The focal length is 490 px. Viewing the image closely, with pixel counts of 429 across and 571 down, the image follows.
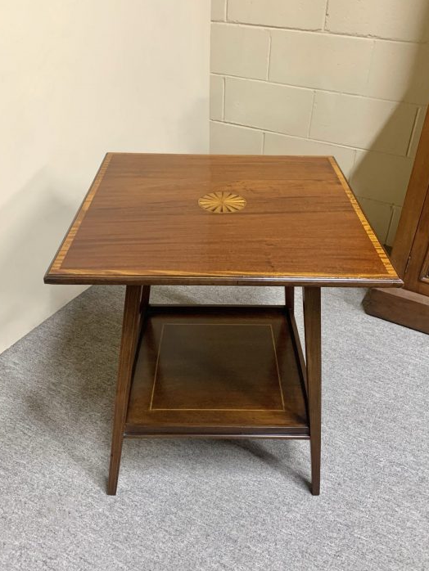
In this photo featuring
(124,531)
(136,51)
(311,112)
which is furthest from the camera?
(311,112)

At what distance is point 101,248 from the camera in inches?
41.2

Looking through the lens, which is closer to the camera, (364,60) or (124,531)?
(124,531)

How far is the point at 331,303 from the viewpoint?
2.05 m

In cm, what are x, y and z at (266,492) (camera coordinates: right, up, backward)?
(14, -55, -132)

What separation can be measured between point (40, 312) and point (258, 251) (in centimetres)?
112

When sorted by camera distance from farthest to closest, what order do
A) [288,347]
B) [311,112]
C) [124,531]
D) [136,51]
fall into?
[311,112]
[136,51]
[288,347]
[124,531]

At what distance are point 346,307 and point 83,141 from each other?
121 centimetres

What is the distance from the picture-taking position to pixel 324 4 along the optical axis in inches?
79.7

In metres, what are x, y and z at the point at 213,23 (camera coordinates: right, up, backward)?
(-0.01, 1.24, -2.30)

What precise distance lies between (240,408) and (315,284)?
0.47 m

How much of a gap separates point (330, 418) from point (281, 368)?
0.26m

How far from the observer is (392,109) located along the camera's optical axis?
208 centimetres

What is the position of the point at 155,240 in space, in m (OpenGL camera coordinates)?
(-0.13, 0.10, -1.08)

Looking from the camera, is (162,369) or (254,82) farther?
(254,82)

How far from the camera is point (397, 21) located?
1923mm

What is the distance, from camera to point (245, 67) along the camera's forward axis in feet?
7.60

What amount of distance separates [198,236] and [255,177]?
0.38 meters

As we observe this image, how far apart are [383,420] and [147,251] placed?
0.95 meters

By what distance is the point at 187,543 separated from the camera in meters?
1.20

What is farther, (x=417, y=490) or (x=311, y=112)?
(x=311, y=112)

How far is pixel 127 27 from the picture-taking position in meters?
1.82

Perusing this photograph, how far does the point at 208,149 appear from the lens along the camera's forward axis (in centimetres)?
261
